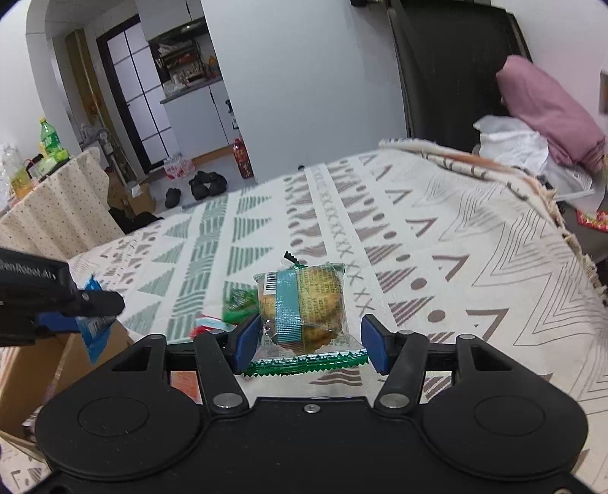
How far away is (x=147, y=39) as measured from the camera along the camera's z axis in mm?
1760

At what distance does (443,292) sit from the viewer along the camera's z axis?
0.845 ft

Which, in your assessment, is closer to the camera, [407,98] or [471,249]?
[471,249]

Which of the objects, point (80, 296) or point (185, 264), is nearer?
point (80, 296)

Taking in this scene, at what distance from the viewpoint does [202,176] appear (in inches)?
75.64

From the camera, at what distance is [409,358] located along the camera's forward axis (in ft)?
0.248

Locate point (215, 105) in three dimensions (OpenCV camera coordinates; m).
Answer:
(-0.870, -1.305, 2.217)

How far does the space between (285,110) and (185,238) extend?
3.555 feet

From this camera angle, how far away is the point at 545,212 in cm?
25.1

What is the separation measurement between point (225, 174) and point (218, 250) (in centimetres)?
177.8

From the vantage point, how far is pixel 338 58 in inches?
46.45

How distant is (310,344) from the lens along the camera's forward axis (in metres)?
0.121

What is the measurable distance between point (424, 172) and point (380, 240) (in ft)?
0.531

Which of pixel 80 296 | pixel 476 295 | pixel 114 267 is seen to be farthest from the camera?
pixel 114 267

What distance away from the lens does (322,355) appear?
117 millimetres

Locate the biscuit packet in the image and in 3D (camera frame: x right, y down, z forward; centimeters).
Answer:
(302,304), at (-0.4, 2.5, 13.1)

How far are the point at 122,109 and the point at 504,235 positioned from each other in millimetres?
3528

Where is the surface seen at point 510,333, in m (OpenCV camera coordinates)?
(0.173, 0.073, 0.196)
